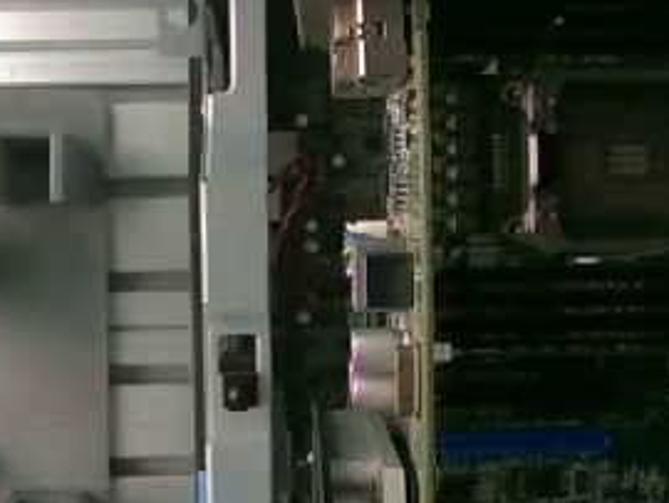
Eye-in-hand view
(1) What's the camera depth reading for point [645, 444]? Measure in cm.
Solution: 41.0 cm from the camera.
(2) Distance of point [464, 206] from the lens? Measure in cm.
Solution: Maybe 40.0 cm.
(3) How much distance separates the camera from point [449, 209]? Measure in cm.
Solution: Somewhere near 40.3 cm.
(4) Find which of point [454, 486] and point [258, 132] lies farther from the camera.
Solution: I'd go with point [454, 486].
